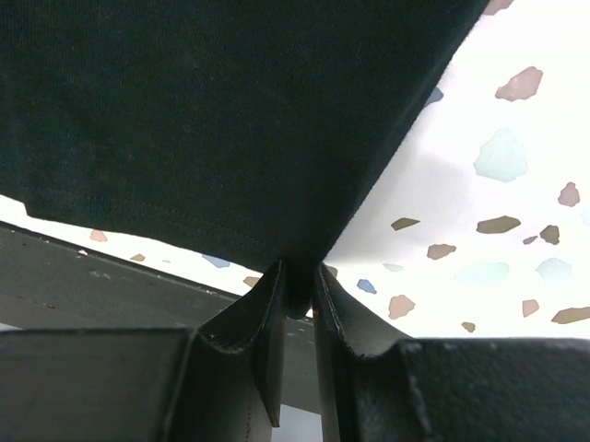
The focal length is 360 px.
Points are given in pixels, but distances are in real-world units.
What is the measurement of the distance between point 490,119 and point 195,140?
0.291 feet

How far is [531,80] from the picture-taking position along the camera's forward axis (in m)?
0.094

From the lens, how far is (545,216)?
4.84 inches

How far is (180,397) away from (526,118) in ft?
0.364

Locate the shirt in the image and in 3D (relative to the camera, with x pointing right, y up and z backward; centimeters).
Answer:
(231,110), at (-2.1, 3.4, -10.7)

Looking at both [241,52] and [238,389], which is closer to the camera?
[238,389]

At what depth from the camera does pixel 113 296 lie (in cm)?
20.2

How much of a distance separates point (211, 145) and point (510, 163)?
9.4 cm

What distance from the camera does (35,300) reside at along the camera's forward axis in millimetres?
219

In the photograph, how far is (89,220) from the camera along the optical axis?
0.147 meters

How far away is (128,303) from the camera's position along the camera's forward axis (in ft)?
0.672

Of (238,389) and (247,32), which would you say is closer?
(238,389)

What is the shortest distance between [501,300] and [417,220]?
0.201 ft

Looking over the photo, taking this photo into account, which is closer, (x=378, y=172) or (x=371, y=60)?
(x=371, y=60)

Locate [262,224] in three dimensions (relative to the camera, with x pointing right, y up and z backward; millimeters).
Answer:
(-15, 1, -134)

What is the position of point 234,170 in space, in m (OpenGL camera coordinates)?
(-0.022, 0.019, -0.120)

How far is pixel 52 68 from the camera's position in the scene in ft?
0.345

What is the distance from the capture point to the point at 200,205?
134 mm
